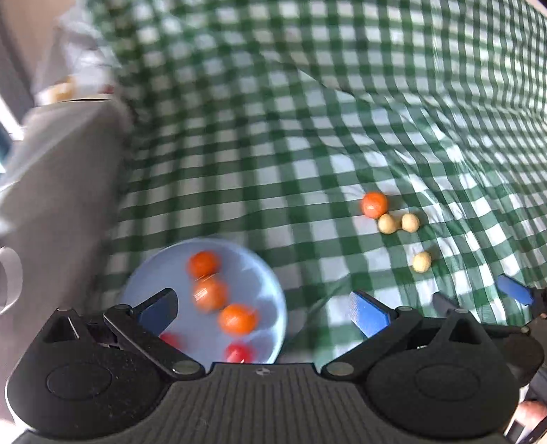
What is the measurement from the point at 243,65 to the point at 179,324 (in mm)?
463

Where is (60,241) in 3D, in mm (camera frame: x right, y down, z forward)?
(-251, 21, 233)

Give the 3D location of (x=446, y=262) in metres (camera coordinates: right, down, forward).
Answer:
(0.238, 0.054, 0.299)

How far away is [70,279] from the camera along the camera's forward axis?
0.23 meters

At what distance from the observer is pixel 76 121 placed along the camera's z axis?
0.29 meters

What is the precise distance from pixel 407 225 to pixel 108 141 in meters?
0.47

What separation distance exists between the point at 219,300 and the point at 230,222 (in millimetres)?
119

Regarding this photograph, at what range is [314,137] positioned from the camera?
0.44 meters

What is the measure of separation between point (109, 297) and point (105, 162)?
0.21 meters

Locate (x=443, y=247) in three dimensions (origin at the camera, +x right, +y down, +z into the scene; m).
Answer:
(0.240, 0.034, 0.313)

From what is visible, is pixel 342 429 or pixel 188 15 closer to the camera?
pixel 342 429

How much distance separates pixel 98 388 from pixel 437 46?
741 mm

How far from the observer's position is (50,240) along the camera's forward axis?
22.0 centimetres

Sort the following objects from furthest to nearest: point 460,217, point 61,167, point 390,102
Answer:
1. point 390,102
2. point 460,217
3. point 61,167

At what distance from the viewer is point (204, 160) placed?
1.384 feet

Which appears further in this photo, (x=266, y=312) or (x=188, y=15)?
(x=188, y=15)

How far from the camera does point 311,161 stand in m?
0.41

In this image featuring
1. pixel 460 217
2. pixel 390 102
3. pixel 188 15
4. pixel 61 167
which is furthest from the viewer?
pixel 390 102

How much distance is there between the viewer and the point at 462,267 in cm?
29.1

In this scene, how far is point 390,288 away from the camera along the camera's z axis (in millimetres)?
288

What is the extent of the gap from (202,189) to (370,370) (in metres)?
0.36

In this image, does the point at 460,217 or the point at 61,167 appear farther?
the point at 460,217

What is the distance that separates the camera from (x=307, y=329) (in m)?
0.27
